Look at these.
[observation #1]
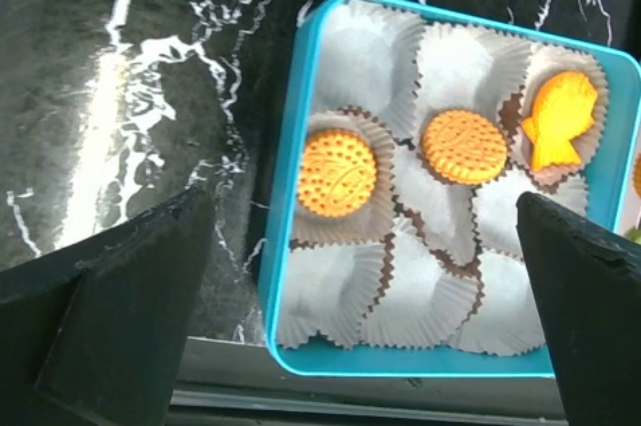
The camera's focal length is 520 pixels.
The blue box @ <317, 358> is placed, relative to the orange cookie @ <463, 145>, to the left in this shot.
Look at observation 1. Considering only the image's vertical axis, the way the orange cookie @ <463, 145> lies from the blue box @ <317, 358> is up.
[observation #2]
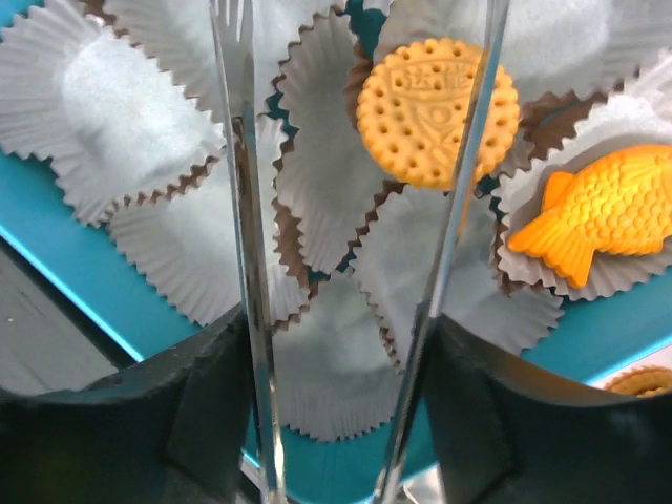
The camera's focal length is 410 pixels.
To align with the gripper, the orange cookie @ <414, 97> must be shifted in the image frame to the left.
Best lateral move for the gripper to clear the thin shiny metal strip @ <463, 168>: left.
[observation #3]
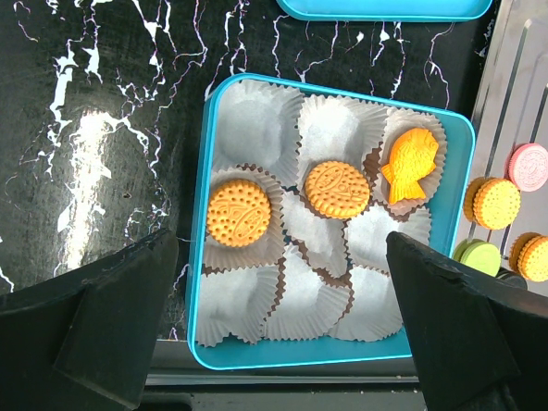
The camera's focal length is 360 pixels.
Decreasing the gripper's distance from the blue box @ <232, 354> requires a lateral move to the left.
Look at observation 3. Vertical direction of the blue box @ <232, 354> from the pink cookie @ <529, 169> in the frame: down
